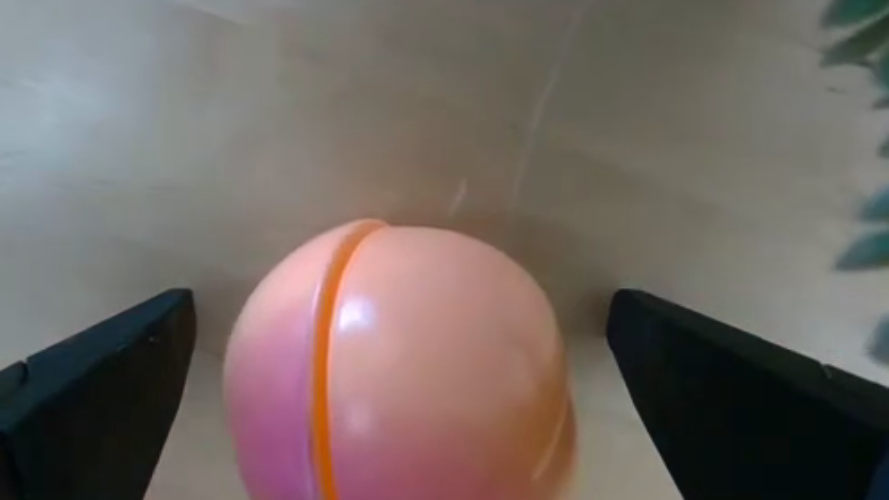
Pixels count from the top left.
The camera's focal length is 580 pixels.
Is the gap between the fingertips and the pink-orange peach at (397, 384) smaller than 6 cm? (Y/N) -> Y
